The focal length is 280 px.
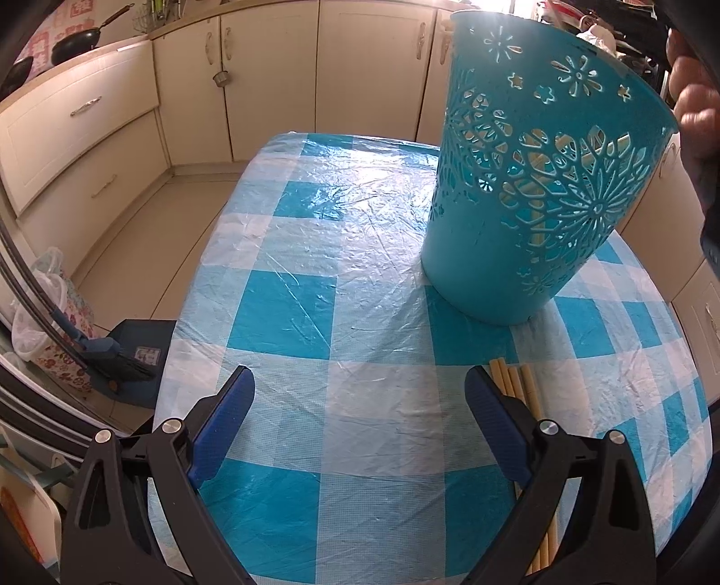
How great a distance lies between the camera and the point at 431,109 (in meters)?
0.77

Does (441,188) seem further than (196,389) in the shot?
Yes

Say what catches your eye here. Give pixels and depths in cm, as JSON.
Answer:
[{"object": "teal cut-out basket", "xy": [536, 189], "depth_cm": 8.5}, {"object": "blue-checked tablecloth", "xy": [351, 252], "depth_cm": 18.3}]

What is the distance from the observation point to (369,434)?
4.42 inches

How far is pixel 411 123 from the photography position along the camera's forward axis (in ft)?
2.69

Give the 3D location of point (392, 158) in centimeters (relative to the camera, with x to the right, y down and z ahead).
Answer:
(3.8, -14.8, 28.1)

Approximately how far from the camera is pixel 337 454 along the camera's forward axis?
0.10 meters

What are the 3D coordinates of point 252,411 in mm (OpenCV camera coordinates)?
(-49, 55, 112)

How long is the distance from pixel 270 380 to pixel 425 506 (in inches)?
3.66

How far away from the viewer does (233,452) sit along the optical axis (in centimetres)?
9.9

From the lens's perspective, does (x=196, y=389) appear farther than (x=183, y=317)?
No

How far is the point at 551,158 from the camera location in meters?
0.07

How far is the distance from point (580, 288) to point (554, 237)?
144 mm

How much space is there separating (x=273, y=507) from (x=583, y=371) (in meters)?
0.20

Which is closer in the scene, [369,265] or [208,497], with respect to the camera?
[208,497]

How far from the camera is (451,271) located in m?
0.15

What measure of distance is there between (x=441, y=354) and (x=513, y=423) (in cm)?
7.2

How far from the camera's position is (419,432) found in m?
0.11
